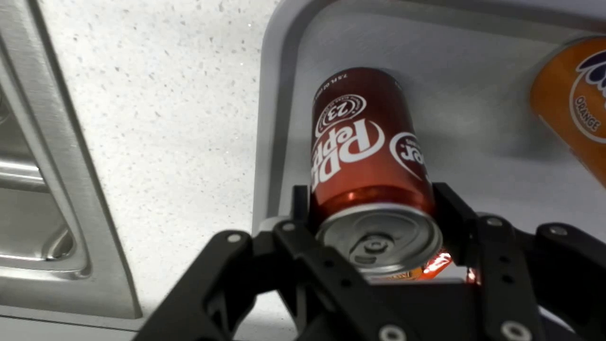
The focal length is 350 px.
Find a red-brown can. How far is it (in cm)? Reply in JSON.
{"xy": [373, 205], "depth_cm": 13.1}
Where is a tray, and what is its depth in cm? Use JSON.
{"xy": [466, 50], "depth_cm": 20.3}
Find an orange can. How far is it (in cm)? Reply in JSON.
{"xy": [569, 86], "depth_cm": 18.2}
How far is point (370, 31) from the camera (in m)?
0.20
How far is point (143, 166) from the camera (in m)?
0.28
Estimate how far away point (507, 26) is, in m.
0.19
